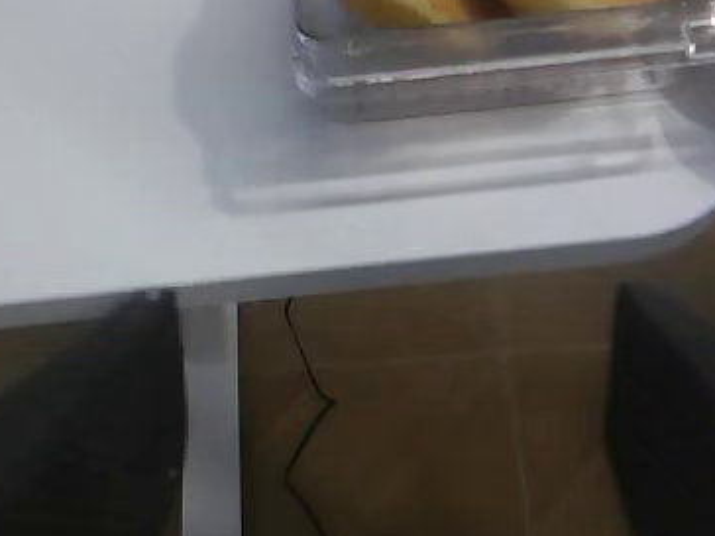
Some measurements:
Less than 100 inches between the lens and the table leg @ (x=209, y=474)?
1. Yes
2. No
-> 1.
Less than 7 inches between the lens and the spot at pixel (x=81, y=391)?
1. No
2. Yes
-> 2.
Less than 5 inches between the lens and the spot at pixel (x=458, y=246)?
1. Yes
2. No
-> 2.
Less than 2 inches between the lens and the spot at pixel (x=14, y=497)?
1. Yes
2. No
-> 2.
